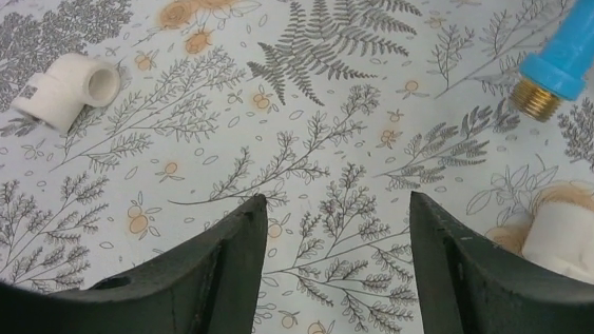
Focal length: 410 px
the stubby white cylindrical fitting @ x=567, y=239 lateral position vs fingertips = 0.115m to the right
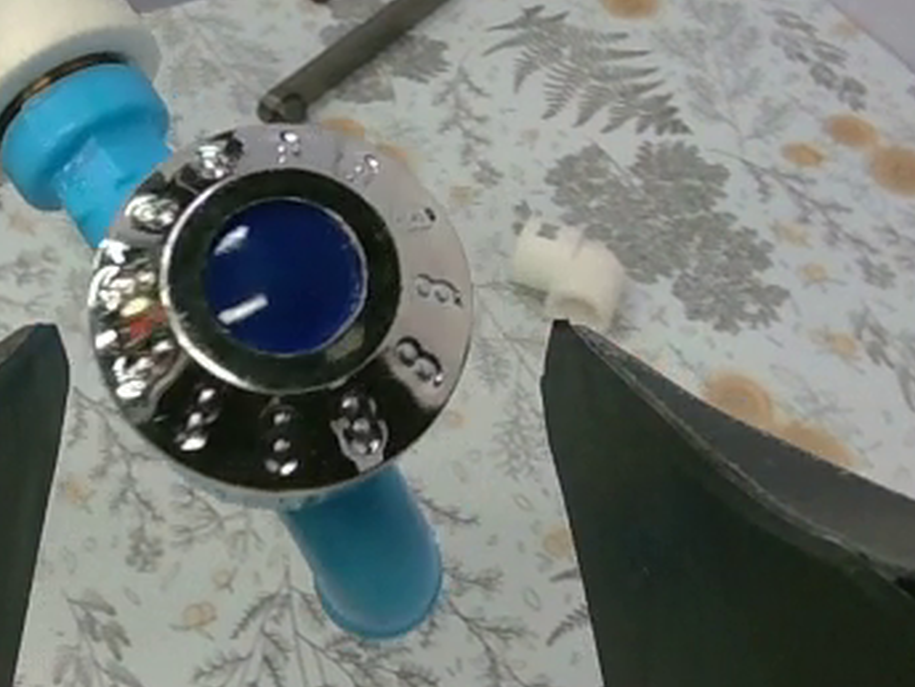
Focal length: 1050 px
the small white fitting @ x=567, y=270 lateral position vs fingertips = 0.131m to the right
